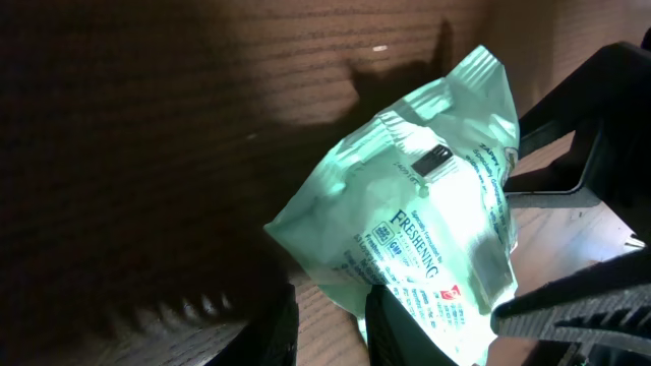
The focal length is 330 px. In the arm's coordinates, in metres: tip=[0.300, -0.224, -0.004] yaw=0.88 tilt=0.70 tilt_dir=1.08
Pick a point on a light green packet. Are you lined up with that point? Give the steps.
Light green packet: at (392, 223)
Where the gripper would land if lowered vertically: (324, 300)
Error right in the picture ~ 0.010 m
Error up in the picture ~ 0.027 m
Picture right, in the arm's axes = (cos(yaw), sin(yaw)) = (cos(0.88), sin(0.88)) = (0.637, 0.771)
Picture up, in the arm's axes = (-sin(yaw), cos(yaw)) = (-0.771, 0.637)
Move = error right * picture right + error up * picture up = 0.010 * (0.637, 0.771) + 0.027 * (-0.771, 0.637) = (-0.014, 0.025) m
Target = tip + move = (0.300, -0.224) + (-0.014, 0.025) = (0.286, -0.199) m
Distance to move = sqrt((-0.014)**2 + 0.025**2) = 0.029 m
Lined up (within 0.02 m)? 0.029 >= 0.02, so no
